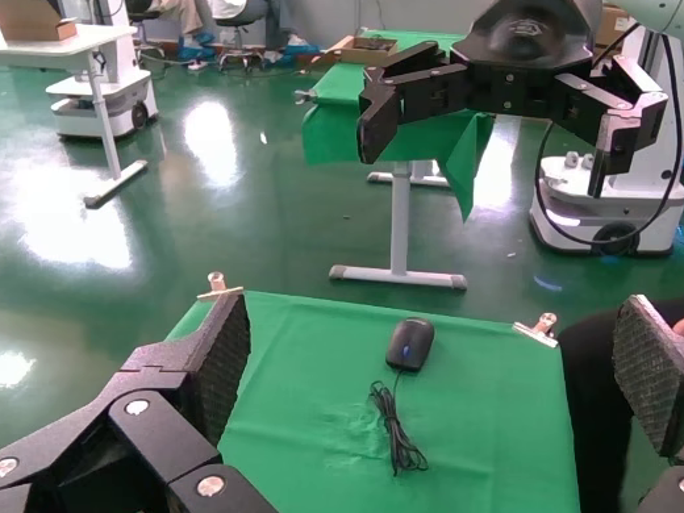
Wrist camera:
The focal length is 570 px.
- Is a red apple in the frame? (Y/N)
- N.
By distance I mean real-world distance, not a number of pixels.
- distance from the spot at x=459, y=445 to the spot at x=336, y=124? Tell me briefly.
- Around 1.27 metres, point to point.
